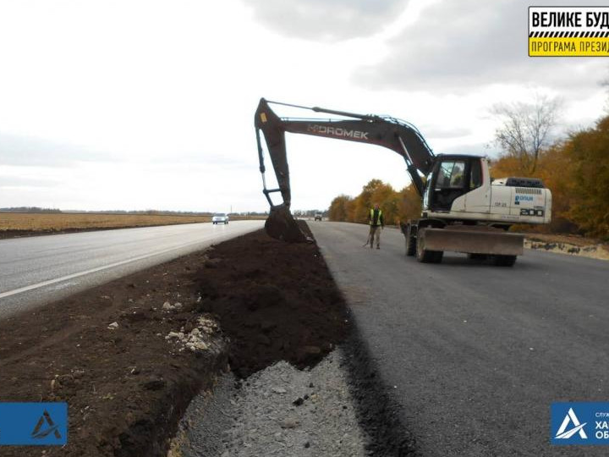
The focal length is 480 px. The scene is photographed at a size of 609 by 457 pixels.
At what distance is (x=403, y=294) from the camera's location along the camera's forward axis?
26.3 ft

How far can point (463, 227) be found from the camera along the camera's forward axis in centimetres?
1338

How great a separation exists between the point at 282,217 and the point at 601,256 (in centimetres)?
1348

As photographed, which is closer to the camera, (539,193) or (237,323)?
(237,323)

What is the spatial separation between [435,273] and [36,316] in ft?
26.5

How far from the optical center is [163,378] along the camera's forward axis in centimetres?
386

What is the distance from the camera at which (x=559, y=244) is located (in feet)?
82.6

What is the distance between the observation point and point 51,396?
11.0 ft

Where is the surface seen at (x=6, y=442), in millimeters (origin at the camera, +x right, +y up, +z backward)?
(-1711, -1229, -2866)

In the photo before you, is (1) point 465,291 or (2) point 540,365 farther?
(1) point 465,291

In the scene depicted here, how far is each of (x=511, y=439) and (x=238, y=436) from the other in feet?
6.38

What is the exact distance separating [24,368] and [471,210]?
11.8m

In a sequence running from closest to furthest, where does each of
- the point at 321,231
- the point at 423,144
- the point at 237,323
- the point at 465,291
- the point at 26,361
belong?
the point at 26,361, the point at 237,323, the point at 465,291, the point at 423,144, the point at 321,231

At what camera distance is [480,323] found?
5.95 meters

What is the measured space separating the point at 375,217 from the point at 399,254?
111 inches

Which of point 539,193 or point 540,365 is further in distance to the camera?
point 539,193

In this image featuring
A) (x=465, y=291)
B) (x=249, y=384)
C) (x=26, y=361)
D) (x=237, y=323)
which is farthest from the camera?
(x=465, y=291)

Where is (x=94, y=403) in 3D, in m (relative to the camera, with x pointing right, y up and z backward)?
(-1.40, -1.17, -3.30)

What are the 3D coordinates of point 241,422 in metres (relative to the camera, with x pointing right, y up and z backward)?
(-0.51, -1.57, -3.93)

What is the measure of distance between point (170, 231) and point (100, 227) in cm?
671

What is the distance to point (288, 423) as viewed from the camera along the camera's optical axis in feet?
12.4

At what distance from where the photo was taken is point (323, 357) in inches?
202

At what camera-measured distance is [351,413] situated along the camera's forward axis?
3.79m
